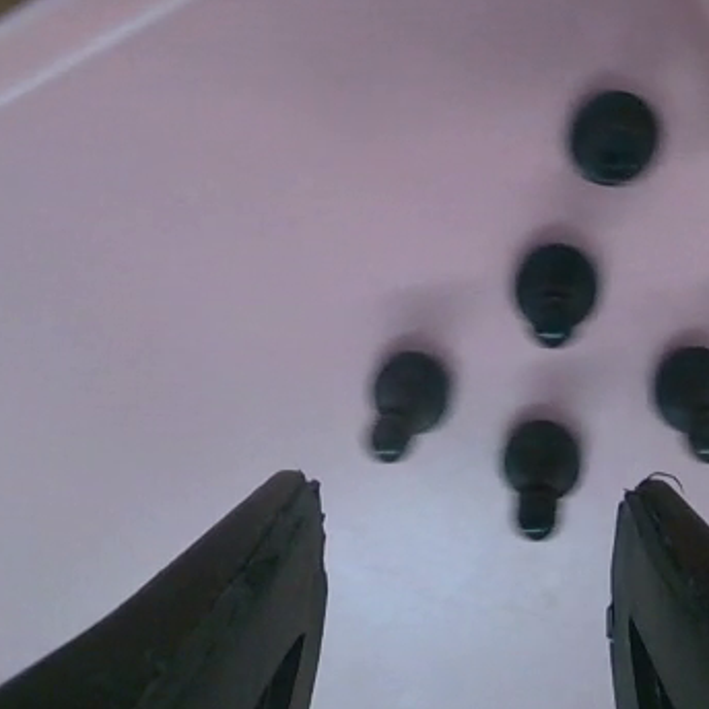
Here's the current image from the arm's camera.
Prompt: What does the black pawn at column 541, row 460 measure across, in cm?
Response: 1.3 centimetres

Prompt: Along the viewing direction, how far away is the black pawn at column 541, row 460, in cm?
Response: 14.7 centimetres

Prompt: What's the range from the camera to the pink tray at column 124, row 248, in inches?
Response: 6.1 inches

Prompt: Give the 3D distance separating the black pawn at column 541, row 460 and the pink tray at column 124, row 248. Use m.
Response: 0.089 metres

